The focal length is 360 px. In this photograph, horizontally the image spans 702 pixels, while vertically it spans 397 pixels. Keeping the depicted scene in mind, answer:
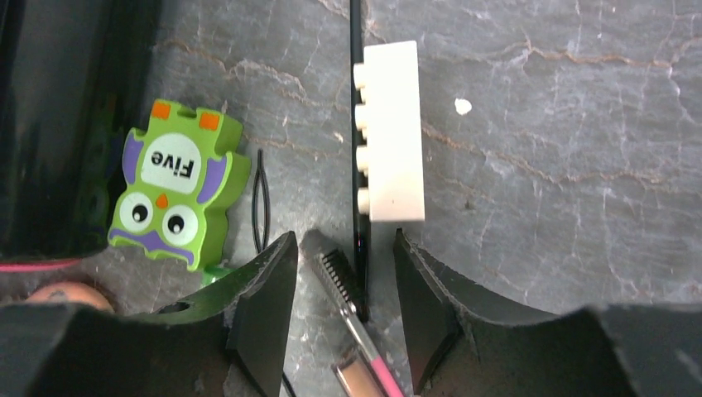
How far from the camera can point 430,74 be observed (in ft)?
0.51

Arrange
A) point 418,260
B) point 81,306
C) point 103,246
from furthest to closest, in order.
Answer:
point 103,246
point 418,260
point 81,306

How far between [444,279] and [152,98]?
169 millimetres

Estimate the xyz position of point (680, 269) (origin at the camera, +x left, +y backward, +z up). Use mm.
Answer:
(-125, -134, -26)

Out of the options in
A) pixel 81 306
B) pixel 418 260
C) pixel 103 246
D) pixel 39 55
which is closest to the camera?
pixel 81 306

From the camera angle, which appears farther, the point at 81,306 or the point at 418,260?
the point at 418,260

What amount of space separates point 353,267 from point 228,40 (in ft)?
0.41

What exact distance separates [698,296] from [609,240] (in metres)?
0.04

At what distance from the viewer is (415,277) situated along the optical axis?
103 millimetres

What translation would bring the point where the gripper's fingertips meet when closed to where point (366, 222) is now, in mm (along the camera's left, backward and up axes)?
(-9, -7, 7)

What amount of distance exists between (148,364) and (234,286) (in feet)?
0.14

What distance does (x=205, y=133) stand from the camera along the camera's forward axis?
0.507 feet

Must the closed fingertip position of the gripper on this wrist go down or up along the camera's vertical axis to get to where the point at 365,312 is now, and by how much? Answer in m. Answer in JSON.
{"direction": "down", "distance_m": 0.031}

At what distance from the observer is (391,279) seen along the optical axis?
0.506ft

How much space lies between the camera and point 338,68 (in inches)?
6.45

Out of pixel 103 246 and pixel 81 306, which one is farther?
pixel 103 246

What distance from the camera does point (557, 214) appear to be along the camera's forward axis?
0.470 ft

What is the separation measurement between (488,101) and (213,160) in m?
0.12

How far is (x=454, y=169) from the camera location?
152 mm

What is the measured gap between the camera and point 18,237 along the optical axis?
0.426 feet

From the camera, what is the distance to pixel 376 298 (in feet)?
0.51

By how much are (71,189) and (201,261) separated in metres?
0.06

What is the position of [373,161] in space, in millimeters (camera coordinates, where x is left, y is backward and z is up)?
(-9, -127, 14)

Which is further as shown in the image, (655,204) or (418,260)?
(655,204)

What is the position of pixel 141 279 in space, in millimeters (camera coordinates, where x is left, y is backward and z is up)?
(103, -177, -40)

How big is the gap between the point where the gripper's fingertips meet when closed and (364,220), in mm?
13

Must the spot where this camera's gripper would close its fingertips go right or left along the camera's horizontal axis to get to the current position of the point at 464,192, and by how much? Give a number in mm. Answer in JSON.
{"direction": "right", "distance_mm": 50}
